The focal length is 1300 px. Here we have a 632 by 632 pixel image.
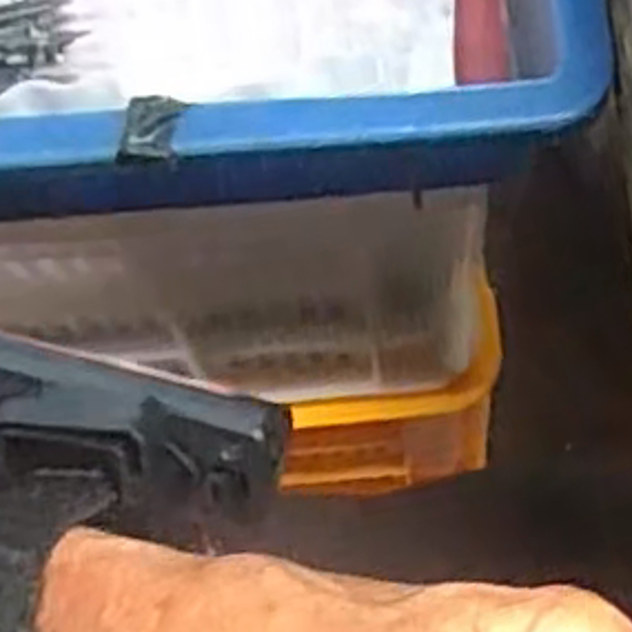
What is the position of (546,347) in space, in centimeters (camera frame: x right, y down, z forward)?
(13.0, 1.8, 72.4)

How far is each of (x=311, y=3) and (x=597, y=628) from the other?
27.5 cm

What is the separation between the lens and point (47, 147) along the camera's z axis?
0.349 meters

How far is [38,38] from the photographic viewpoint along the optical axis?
0.425 meters

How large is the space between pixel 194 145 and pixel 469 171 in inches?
3.33

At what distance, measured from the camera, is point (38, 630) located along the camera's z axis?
9.03 inches

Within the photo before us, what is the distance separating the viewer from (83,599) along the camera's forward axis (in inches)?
8.88

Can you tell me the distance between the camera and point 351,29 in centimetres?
42.7

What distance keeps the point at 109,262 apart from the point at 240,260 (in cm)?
4.8

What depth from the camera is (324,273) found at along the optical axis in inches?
20.55

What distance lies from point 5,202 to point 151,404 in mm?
157

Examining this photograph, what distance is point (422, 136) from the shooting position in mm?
343

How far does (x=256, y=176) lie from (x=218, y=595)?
0.177 m

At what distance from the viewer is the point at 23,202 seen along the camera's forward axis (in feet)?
1.303

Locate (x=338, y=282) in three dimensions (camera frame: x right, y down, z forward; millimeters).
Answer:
(9, -14, 535)

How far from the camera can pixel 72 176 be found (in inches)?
14.43

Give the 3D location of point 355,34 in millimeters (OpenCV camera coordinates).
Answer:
(13, -93, 428)
